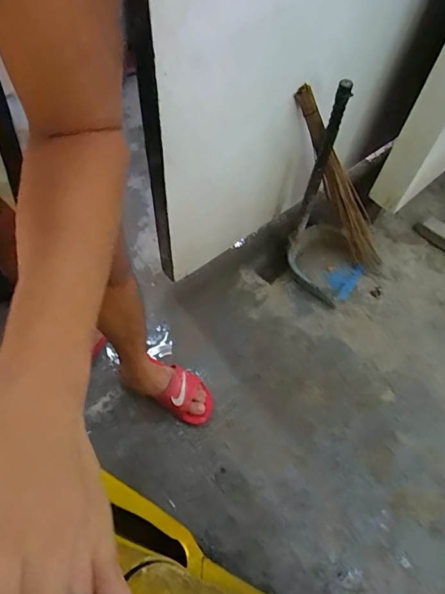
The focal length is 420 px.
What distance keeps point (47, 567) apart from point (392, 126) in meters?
1.328

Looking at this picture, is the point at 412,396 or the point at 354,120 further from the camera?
the point at 354,120

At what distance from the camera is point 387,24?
96.9cm

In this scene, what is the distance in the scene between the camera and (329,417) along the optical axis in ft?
3.495

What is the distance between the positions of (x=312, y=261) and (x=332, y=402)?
0.428m

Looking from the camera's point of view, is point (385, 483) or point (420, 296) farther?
point (420, 296)

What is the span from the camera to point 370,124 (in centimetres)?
128.0

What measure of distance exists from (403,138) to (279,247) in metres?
0.463

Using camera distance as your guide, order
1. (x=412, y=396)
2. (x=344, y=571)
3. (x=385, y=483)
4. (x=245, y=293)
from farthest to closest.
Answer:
(x=245, y=293)
(x=412, y=396)
(x=385, y=483)
(x=344, y=571)

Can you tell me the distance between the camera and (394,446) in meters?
1.020

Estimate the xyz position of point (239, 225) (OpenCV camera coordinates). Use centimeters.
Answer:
(5.0, -20.9, 121.9)

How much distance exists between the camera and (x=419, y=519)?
0.938 meters

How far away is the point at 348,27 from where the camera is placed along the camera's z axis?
0.938 m

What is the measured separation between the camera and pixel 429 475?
97.0cm

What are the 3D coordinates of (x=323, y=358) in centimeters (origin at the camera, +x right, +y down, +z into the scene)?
(27.9, 16.9, 115.1)

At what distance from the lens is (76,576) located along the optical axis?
190 mm

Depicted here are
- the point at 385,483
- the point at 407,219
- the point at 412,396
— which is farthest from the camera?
the point at 407,219

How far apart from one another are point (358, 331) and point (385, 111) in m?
0.648

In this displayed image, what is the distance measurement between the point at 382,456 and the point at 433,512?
15.0 cm

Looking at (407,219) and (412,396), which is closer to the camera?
(412,396)

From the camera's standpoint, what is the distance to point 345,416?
1.063 meters

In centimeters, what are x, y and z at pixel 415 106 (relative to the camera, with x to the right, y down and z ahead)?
(52.5, -51.7, 113.1)

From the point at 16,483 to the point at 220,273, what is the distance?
3.580 feet
